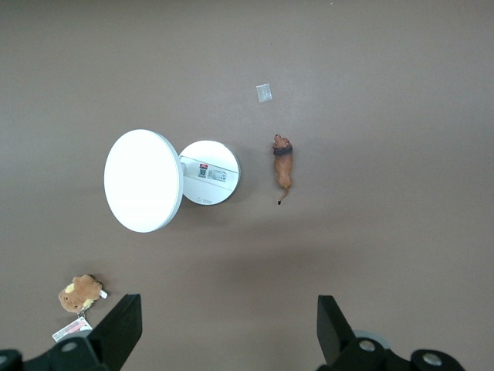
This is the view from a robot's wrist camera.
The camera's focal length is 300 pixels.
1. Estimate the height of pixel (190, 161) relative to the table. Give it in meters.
0.028 metres
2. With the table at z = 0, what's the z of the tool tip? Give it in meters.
0.414 metres
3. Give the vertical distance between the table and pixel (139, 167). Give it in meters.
0.240 metres
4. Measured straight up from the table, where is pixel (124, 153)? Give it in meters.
0.231 metres
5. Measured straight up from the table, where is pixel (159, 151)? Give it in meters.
0.249 metres
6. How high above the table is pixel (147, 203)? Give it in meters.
0.246 metres
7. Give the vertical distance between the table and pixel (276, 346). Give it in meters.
0.000 metres
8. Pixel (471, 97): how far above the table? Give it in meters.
0.000 metres
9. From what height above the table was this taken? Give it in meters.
0.569 metres
